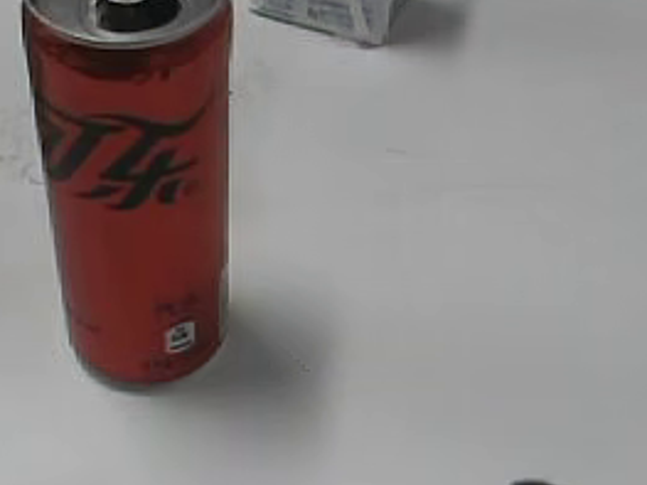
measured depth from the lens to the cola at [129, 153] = 34.1 centimeters
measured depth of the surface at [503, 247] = 46.8 centimeters
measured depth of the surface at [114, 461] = 39.3 centimeters
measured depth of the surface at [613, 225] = 47.8 centimeters
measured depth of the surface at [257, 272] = 45.6 centimeters
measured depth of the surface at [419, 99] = 53.0 centimeters
